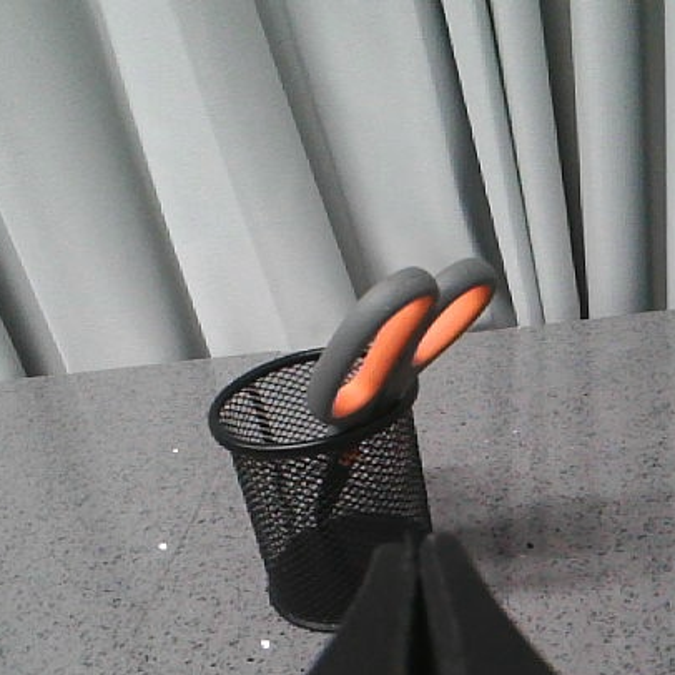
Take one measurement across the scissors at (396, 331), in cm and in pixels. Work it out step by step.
Physical size ≈ 7.5 cm
Opposite edges: (316, 416), (465, 260)
Size in pixels = sqrt((465 - 316)^2 + (416 - 260)^2) = 216 px
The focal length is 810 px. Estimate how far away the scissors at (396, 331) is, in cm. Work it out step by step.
Distance from the camera = focal length * physical size / size in pixels = 810 * 7.5 / 216 = 28.1 cm
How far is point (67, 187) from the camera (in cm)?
59.6
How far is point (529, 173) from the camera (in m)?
0.56
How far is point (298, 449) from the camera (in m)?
0.30
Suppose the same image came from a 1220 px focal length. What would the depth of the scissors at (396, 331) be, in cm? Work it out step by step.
Distance from the camera = focal length * physical size / size in pixels = 1220 * 7.5 / 216 = 42.4 cm
